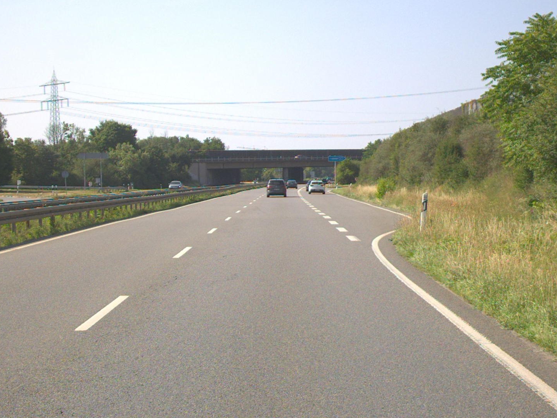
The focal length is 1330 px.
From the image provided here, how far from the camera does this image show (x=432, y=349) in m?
12.0

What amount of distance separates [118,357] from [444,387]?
299cm

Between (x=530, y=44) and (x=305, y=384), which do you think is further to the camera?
(x=530, y=44)

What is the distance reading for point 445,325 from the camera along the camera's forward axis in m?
14.1

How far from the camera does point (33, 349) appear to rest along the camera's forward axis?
11815mm

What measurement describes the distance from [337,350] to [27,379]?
3.00 metres

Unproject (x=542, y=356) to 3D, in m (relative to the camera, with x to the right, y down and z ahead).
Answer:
(2.30, 1.28, 11.57)

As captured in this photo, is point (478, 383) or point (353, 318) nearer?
point (478, 383)

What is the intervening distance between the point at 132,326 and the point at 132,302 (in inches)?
103

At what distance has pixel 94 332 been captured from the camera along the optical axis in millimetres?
13160

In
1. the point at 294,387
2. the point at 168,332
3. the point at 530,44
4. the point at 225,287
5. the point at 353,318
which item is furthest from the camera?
the point at 530,44

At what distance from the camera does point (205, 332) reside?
1320 centimetres

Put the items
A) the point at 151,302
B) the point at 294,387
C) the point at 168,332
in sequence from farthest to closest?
the point at 151,302, the point at 168,332, the point at 294,387

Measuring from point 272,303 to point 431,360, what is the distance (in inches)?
211

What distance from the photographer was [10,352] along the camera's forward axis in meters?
11.6

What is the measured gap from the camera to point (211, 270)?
2172cm

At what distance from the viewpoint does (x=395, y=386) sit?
32.7 ft

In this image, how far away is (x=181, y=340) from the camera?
490 inches

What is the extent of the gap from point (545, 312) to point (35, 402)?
597 centimetres

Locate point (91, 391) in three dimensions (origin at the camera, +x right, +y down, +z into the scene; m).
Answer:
(-1.35, 1.30, 9.57)

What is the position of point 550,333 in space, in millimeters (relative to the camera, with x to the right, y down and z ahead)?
(2520, 1141, 12284)

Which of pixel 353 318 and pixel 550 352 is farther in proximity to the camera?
pixel 353 318

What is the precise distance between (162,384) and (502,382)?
8.37ft
